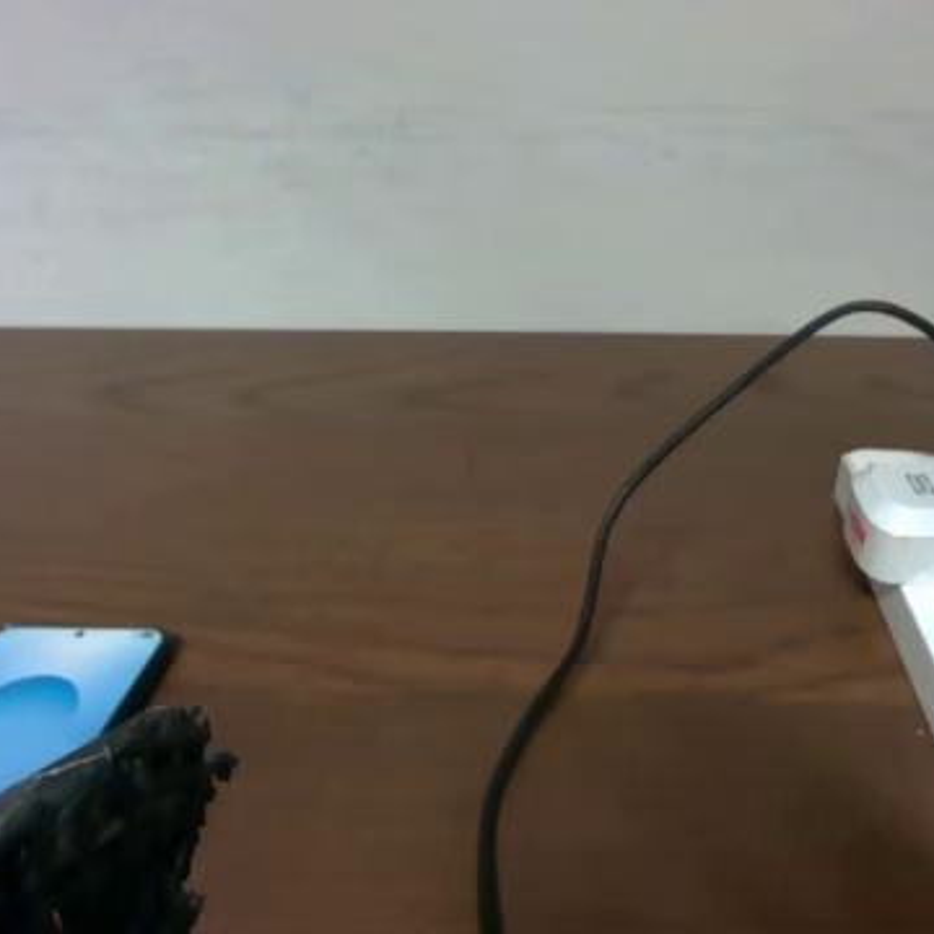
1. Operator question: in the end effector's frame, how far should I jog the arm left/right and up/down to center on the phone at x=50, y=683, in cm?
The gripper should go 20.5cm to the left and 13.4cm down.
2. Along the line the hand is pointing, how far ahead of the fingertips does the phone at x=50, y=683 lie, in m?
0.177m forward.
